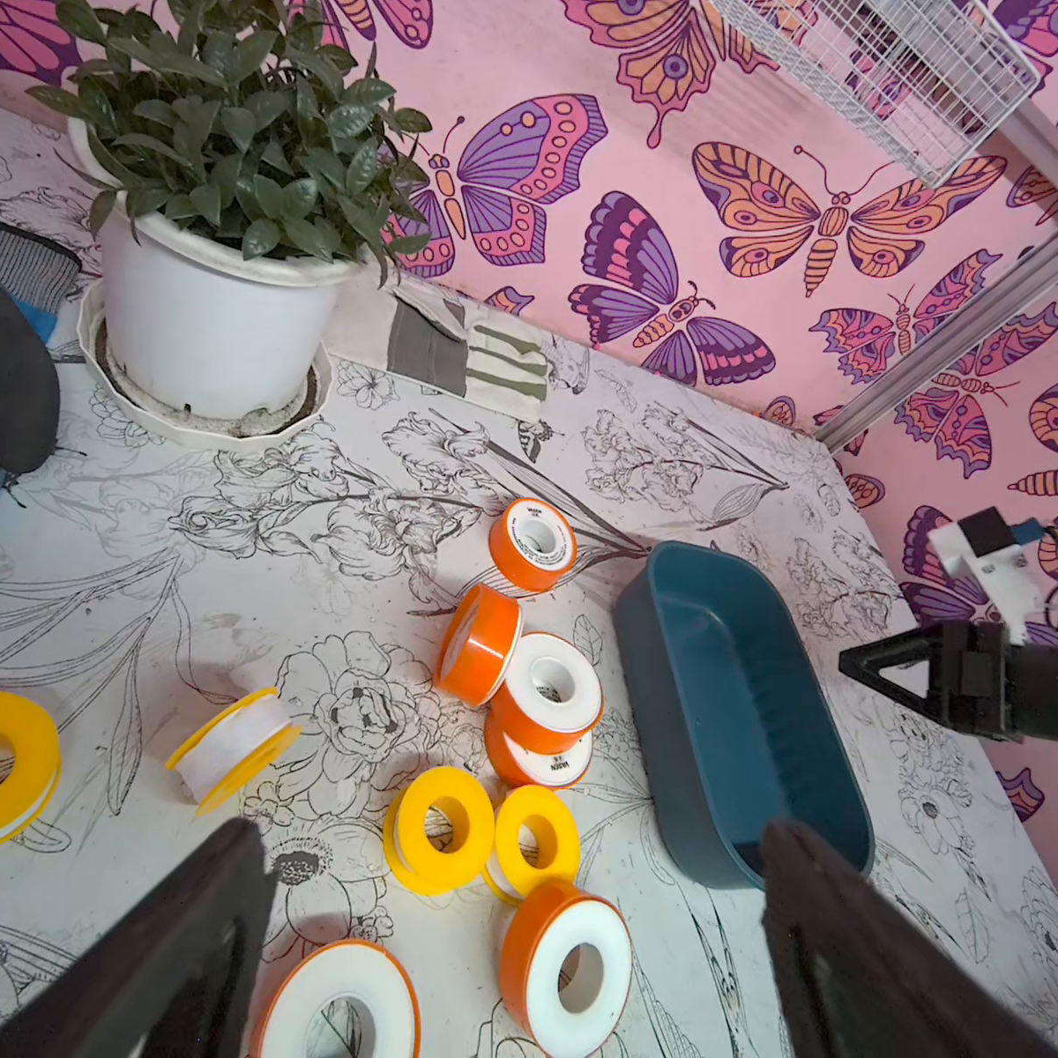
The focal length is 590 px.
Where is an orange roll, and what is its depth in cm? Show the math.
Pixel: (348, 987)
Endpoints: (271, 998), (415, 998)
Apparent size = 415 - 271 = 144 px
Real size ~ 6.4 cm
Distance = focal length * real size / apparent size = 590 * 6.4 / 144 = 26.2 cm
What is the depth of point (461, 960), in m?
0.320
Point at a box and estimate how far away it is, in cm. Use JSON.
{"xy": [735, 697], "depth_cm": 52.0}
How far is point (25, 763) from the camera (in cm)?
25.6
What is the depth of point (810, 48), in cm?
51.3
